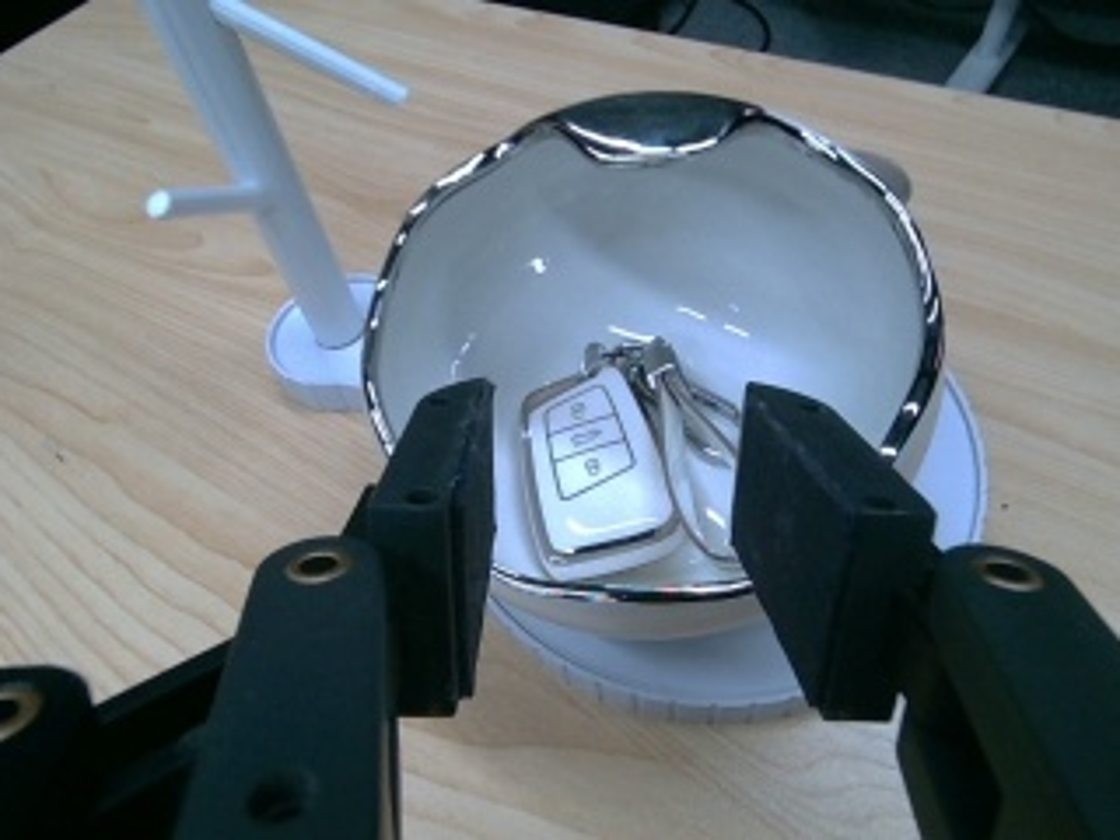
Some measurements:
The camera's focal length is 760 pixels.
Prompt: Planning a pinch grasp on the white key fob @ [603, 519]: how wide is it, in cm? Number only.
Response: 3.7

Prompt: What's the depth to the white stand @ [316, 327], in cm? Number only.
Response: 28.2

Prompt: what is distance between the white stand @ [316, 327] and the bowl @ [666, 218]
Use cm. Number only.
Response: 13.9

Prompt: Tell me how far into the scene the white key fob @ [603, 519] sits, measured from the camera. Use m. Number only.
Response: 0.200

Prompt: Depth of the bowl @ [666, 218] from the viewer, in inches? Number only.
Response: 8.6

